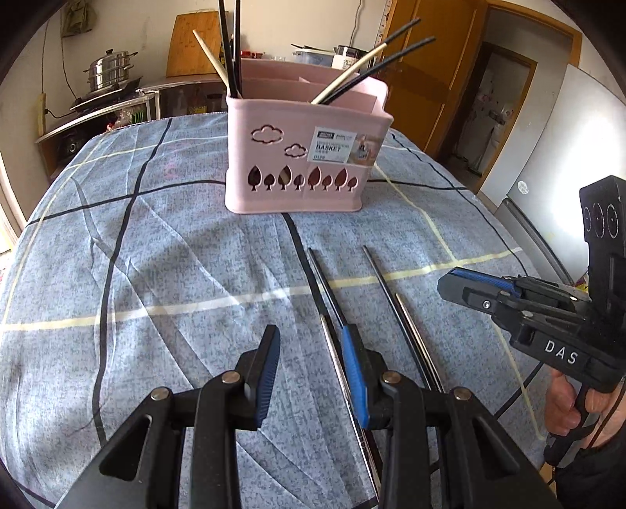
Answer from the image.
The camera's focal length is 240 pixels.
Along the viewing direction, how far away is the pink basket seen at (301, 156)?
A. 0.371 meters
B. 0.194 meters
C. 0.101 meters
B. 0.194 meters

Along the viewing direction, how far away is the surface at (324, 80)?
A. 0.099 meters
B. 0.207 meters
B. 0.207 meters

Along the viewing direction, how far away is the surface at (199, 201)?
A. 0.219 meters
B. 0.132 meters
A. 0.219 meters

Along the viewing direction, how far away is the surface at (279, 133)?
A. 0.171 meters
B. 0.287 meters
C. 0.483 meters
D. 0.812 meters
A. 0.171 meters

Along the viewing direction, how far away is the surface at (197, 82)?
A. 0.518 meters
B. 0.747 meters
B. 0.747 meters

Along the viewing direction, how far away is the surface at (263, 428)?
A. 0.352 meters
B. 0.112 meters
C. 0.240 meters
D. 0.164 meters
B. 0.112 meters

